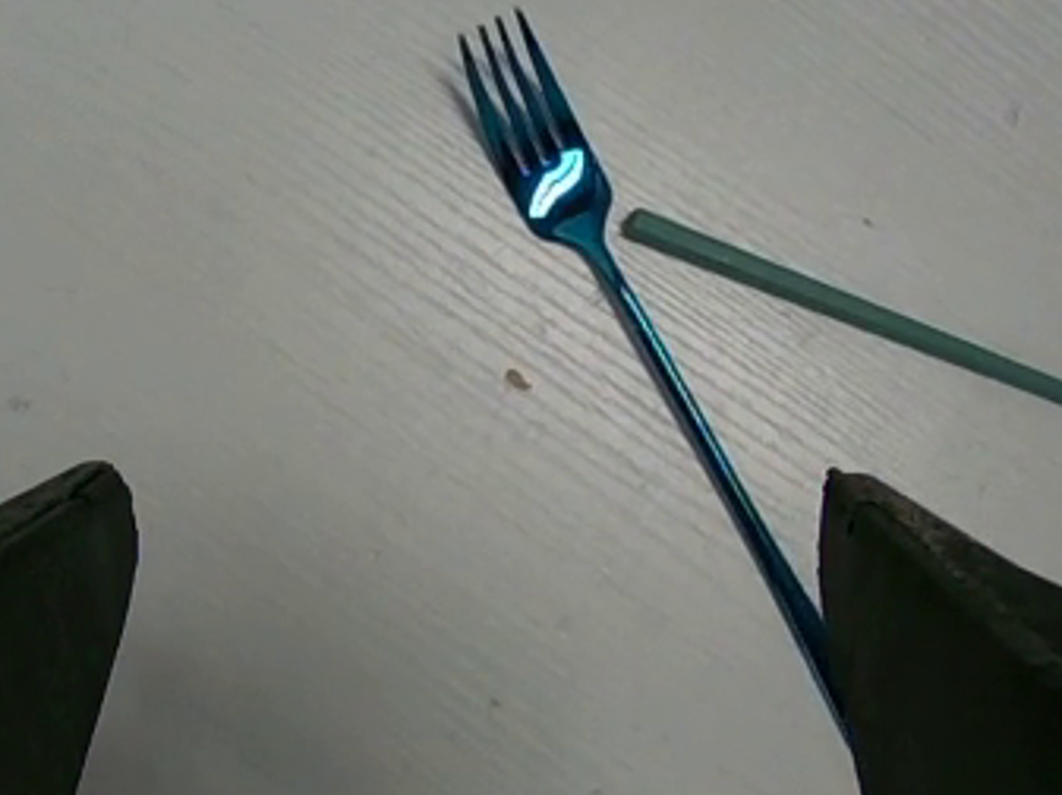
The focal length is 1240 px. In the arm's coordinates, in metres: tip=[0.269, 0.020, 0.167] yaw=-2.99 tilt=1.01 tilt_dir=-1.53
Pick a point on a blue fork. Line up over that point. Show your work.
Blue fork: pixel (619, 298)
Going straight down, the gripper lands at: (391, 495)
Gap right in the image ≈ 0.057 m
Gap up in the image ≈ 0.050 m
Image right, in the arm's axes = (cos(yaw), sin(yaw)) = (cos(-2.99), sin(-2.99)) = (-0.989, -0.151)
Image up, in the arm's axes = (-sin(yaw), cos(yaw)) = (0.151, -0.989)
Move = gap right × image right + gap up × image up = 0.057 × (-0.989, -0.151) + 0.050 × (0.151, -0.989) = (-0.049, -0.058) m
Goal = tip + move = (0.269, 0.020) + (-0.049, -0.058) = (0.220, -0.038) m
Distance to move = √((-0.049)² + (-0.058)²) = 0.076 m
Lined up to begin with (within 0.02 m)? 0.076 ≥ 0.02, so no
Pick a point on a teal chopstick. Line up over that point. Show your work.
Teal chopstick: pixel (950, 348)
Going straight down, the gripper lands at: (391, 495)
Gap right in the image ≈ 0.145 m
Gap up in the image ≈ 0.038 m
Image right, in the arm's axes = (cos(yaw), sin(yaw)) = (cos(-2.99), sin(-2.99)) = (-0.989, -0.151)
Image up, in the arm's axes = (-sin(yaw), cos(yaw)) = (0.151, -0.989)
Move = gap right × image right + gap up × image up = 0.145 × (-0.989, -0.151) + 0.038 × (0.151, -0.989) = (-0.138, -0.059) m
Goal = tip + move = (0.269, 0.020) + (-0.138, -0.059) = (0.131, -0.039) m
Distance to move = √((-0.138)² + (-0.059)²) = 0.150 m
Lined up to begin with (within 0.02 m)? 0.150 ≥ 0.02, so no
